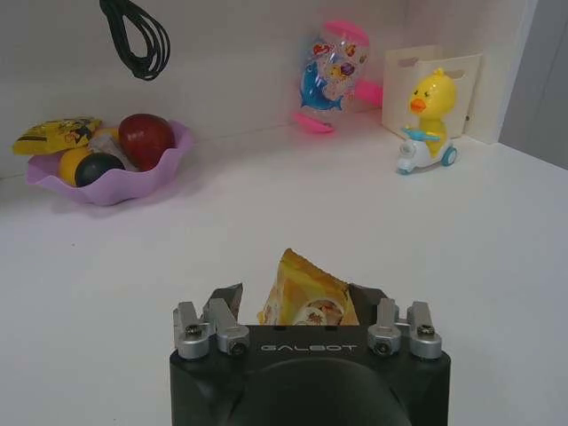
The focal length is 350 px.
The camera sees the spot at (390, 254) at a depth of 32.8 centimetres.
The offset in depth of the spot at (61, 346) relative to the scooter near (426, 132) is -16.7 centimetres.
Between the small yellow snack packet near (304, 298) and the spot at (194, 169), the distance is 37.2 centimetres.
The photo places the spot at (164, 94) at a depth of 56.3 centimetres.
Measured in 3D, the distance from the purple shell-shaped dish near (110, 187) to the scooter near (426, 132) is 39.3 centimetres.
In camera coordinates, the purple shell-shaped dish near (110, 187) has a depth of 41.1 centimetres.
